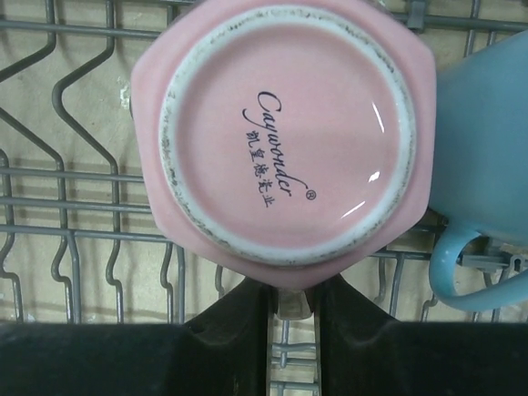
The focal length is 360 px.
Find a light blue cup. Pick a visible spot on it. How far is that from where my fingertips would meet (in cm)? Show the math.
Where the fingertips would meet: at (294, 261), depth ≈ 15.0 cm
Light blue cup: at (508, 186), depth ≈ 10.0 cm
Ahead = object depth - fingertip depth = 10.0 - 15.0 = -5.0 cm
Right of the fingertips ≈ 6.1 cm
Down from the fingertips ≈ -2.6 cm
Distance = √(ahead² + right² + down²) = √((-5.0)² + 6.1² + (-2.6)²) = 8.3 cm
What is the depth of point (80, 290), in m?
0.20
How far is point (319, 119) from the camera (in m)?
0.07
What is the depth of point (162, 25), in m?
0.17
